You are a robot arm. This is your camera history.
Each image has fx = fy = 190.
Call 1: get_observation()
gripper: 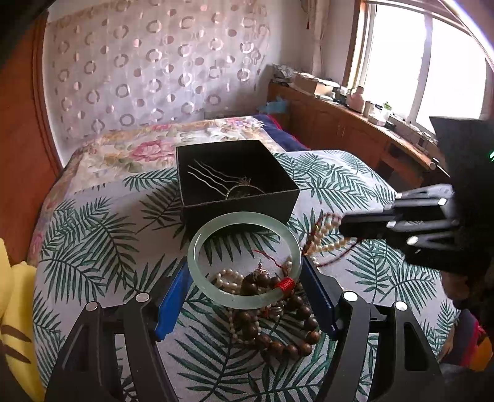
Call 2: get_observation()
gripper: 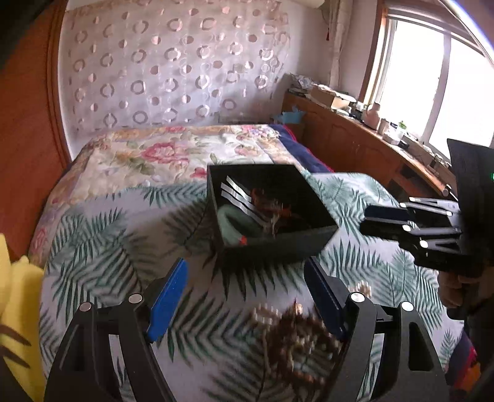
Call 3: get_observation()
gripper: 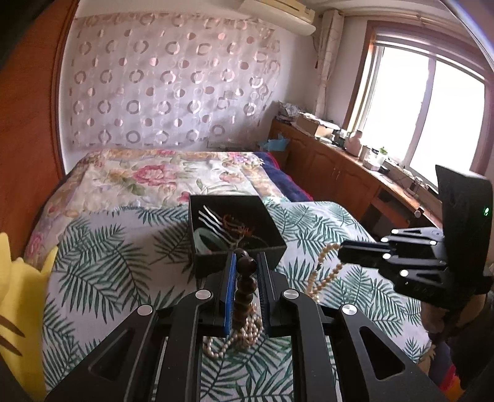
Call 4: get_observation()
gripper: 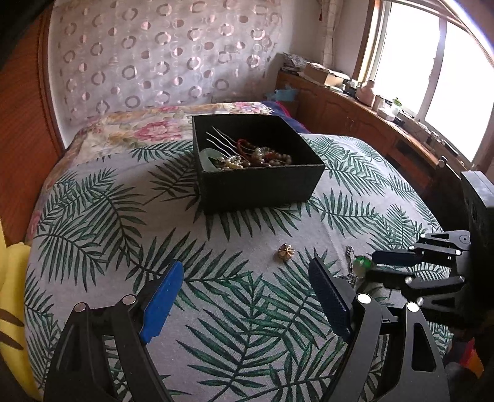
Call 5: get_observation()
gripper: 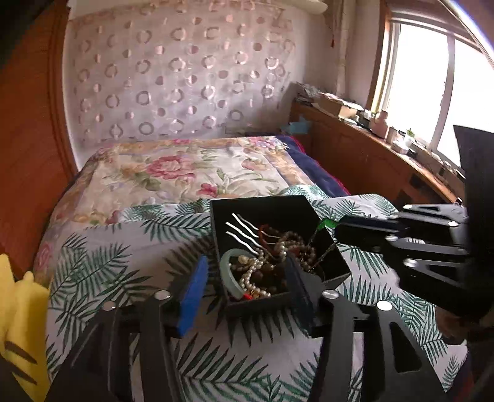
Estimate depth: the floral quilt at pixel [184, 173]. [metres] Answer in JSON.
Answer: {"estimate_m": 0.884}
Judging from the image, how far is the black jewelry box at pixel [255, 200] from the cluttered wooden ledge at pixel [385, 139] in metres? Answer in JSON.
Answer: {"estimate_m": 1.609}
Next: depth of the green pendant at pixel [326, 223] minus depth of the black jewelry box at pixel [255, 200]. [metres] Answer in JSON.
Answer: {"estimate_m": -0.079}
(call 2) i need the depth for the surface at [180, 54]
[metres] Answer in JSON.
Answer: {"estimate_m": 1.232}
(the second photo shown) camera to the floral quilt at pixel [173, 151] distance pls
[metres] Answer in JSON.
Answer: {"estimate_m": 0.926}
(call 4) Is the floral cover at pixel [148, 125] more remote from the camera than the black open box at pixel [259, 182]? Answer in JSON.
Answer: {"estimate": true}
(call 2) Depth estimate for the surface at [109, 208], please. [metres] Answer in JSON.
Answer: {"estimate_m": 0.231}
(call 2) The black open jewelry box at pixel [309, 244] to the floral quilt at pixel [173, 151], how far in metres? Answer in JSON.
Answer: {"estimate_m": 0.932}
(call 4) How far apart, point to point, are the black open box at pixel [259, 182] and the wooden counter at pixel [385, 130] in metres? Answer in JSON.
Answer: {"estimate_m": 1.331}
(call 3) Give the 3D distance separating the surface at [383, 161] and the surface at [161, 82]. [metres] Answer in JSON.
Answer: {"estimate_m": 2.214}
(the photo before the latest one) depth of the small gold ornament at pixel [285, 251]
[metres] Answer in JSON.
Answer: {"estimate_m": 0.171}
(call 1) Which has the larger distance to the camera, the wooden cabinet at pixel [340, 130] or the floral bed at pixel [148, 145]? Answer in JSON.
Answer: {"estimate": "wooden cabinet"}
